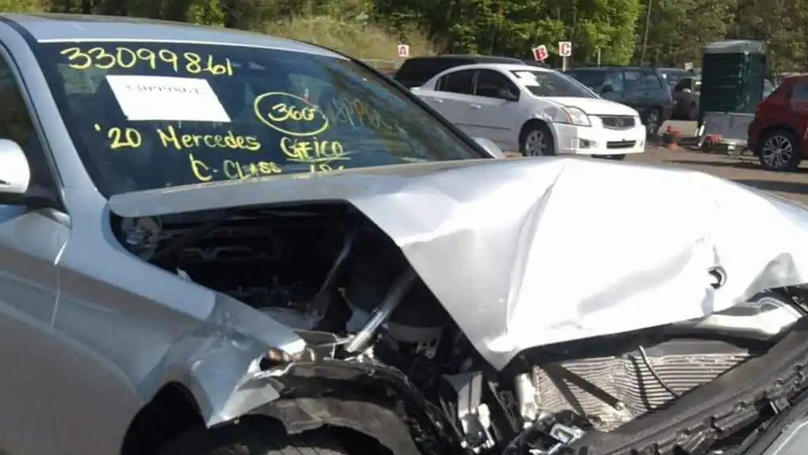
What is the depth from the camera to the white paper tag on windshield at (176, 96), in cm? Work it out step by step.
Opposite edges: (107, 76), (230, 121)
Real size across the line of sight ≈ 42.7 cm
Size in the image = √((230 - 107)² + (121 - 76)²) = 131 px
Focal length ≈ 1180 px
Depth = focal length × real size / size in the image = 1180 × 42.7 / 131 = 384.6 cm
